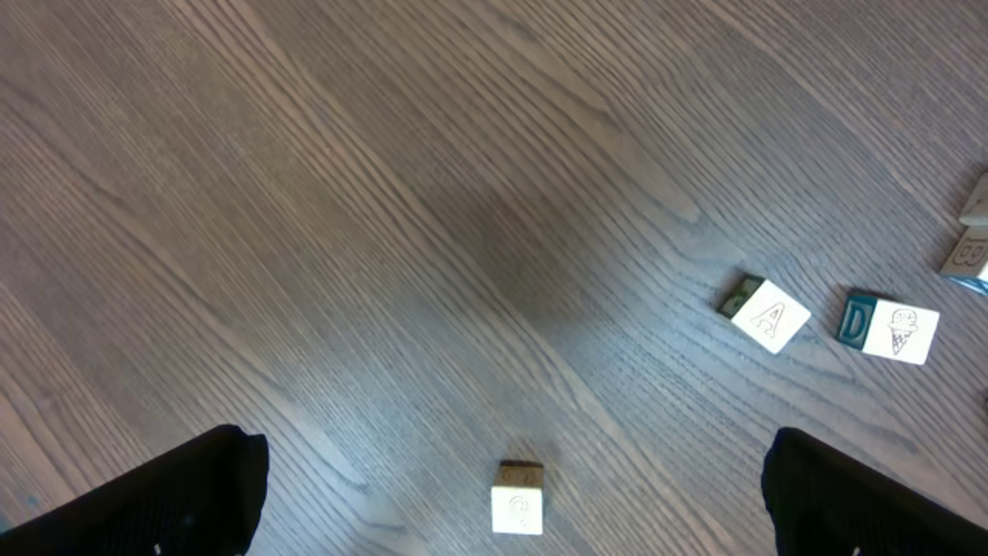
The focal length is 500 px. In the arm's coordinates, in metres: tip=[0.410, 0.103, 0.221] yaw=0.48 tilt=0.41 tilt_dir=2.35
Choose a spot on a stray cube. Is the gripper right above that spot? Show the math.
Stray cube: at (516, 491)
Going straight down, the gripper lands at: (539, 310)
Gap right in the picture ~ -0.012 m
Gap up in the picture ~ -0.108 m
Picture right, in the arm's axes = (cos(yaw), sin(yaw)) = (cos(0.48), sin(0.48)) = (0.887, 0.462)
Picture up, in the arm's axes = (-sin(yaw), cos(yaw)) = (-0.462, 0.887)
Move = gap right * picture right + gap up * picture up = -0.012 * (0.887, 0.462) + (-0.108) * (-0.462, 0.887) = (0.039, -0.101) m
New position = tip + move = (0.410, 0.103) + (0.039, -0.101) = (0.449, 0.002) m
Distance to move = sqrt(0.039**2 + (-0.101)**2) = 0.108 m
Lined up (within 0.02 m)? 0.108 >= 0.02, so no
